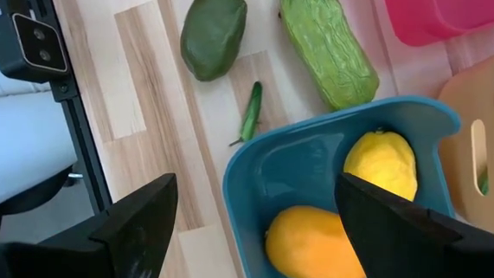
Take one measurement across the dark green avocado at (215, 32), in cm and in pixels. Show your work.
Actual size ~ 4.3 cm
Edge pixels: (184, 24), (240, 39)
Size in the image = sqrt((240 - 184)**2 + (39 - 24)**2) = 58 px
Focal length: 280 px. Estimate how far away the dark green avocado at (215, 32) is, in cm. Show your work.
Depth = focal length * actual size / size in the image = 280 * 4.3 / 58 = 20.8 cm
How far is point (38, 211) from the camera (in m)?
1.196
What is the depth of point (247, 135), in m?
0.239
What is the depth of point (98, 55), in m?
0.262
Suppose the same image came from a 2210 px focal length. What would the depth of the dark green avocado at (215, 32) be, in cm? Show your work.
Depth = focal length * actual size / size in the image = 2210 * 4.3 / 58 = 163.8 cm
